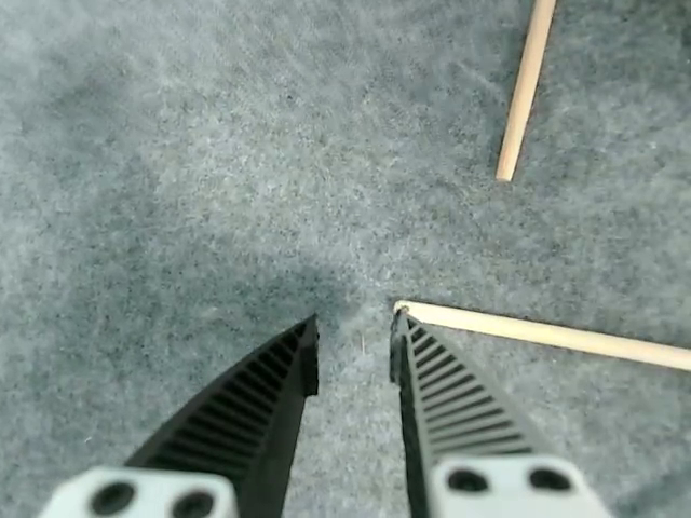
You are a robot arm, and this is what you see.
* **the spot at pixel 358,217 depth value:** 5.9 inches
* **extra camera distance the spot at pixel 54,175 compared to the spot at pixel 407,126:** 0.9 inches
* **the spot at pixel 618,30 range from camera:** 5.4 inches
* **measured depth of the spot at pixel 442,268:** 5.7 inches
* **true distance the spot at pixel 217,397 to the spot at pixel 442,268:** 3.0 inches
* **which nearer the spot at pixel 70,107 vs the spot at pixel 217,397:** The spot at pixel 217,397
